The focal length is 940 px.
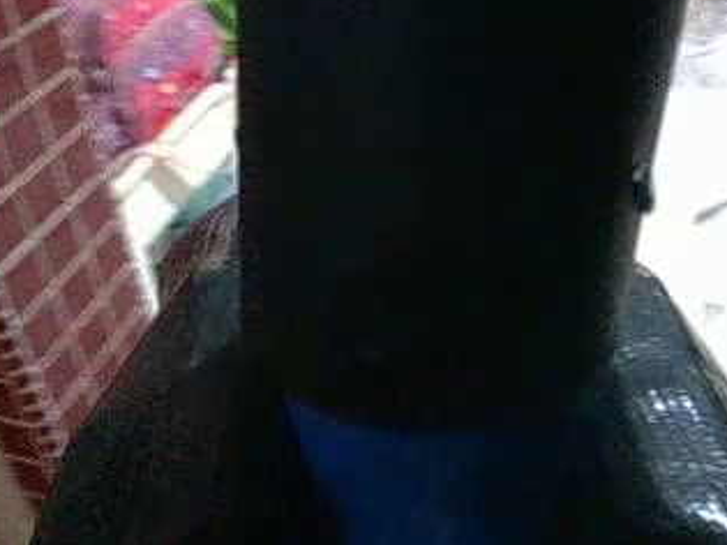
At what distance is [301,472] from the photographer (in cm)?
6.2

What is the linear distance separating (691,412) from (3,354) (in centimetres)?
73.7

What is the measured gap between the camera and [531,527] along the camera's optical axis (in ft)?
0.210

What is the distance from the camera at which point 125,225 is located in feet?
2.756

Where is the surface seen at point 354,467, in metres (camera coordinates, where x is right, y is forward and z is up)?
(-0.001, 0.061, -0.012)

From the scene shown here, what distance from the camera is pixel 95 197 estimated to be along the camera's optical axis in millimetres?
796

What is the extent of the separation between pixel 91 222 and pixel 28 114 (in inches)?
4.77

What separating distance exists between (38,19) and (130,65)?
0.217 metres

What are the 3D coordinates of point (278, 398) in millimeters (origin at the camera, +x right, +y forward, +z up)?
(-6, 62, -8)

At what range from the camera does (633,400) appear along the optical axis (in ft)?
0.205

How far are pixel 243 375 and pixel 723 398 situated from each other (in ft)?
0.106

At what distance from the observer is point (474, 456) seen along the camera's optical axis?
0.059 m

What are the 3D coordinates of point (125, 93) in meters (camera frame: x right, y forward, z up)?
(-0.237, 0.908, 0.178)

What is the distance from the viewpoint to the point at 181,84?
973 mm

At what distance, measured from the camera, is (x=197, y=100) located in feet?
3.272

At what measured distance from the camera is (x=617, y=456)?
2.39 inches

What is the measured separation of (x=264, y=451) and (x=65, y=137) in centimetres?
74.0
